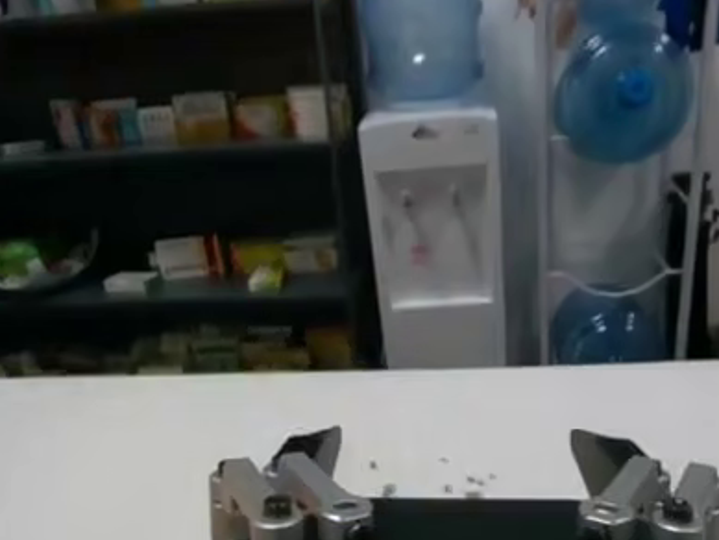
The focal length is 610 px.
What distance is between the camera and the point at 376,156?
4.285 feet

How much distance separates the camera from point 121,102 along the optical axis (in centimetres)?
173.7

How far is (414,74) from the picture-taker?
133.7 centimetres

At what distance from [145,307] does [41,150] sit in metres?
0.523

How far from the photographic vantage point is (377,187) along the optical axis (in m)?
1.340

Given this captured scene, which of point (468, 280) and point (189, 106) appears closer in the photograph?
point (468, 280)

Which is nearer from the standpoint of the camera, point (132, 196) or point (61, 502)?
point (61, 502)

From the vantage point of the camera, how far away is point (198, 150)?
1514mm

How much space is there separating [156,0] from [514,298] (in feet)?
3.892

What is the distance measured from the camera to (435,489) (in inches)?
15.02

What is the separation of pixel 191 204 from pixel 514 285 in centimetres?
95.7

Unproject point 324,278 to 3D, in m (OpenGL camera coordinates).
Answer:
(-0.088, -0.024, -1.654)

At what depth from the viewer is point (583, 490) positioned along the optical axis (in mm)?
358

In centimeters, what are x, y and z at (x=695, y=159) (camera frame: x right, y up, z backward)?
(70.9, 23.3, -122.8)

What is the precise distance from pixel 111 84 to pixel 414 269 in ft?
3.287

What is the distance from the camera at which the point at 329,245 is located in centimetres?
168.9

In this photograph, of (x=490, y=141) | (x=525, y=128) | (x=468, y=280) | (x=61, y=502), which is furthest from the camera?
(x=525, y=128)
